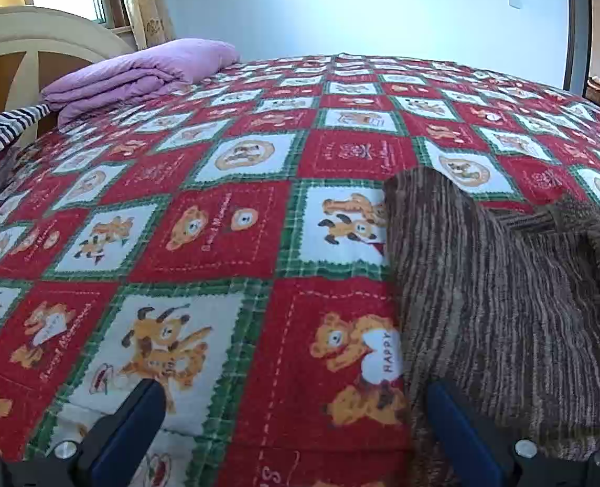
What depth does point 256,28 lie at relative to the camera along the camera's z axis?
1557mm

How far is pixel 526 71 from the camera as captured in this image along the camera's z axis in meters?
1.483

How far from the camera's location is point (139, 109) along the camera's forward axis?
0.593m

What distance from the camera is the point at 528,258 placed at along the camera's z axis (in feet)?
0.486

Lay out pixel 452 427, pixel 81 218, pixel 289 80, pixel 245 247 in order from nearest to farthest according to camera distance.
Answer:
1. pixel 452 427
2. pixel 245 247
3. pixel 81 218
4. pixel 289 80

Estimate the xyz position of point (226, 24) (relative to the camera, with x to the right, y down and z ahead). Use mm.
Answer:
(-408, -1309, 1531)

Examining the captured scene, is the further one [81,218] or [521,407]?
[81,218]

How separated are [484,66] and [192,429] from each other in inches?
87.84

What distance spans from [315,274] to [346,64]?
77.0 cm

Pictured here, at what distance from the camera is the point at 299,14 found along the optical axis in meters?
1.504

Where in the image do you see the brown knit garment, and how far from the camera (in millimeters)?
[528, 322], 118 millimeters

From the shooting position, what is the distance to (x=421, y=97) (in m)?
0.438

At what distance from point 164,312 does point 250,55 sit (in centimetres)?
191.8

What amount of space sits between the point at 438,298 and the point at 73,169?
0.459m

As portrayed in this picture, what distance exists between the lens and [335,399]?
0.355 feet

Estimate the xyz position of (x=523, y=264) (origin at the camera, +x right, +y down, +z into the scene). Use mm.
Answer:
(122, 7, 144)

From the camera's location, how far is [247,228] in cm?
19.7

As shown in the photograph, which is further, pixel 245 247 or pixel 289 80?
pixel 289 80
